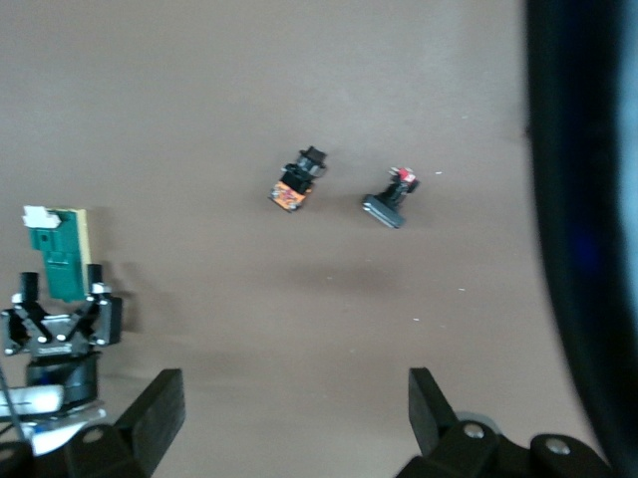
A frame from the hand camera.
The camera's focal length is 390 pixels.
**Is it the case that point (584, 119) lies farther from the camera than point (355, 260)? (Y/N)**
N.

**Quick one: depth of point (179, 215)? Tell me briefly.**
By my estimate, point (179, 215) is 0.494 meters from the camera.

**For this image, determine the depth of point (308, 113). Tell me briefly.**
The range from the camera to point (308, 113) is 0.446 meters.

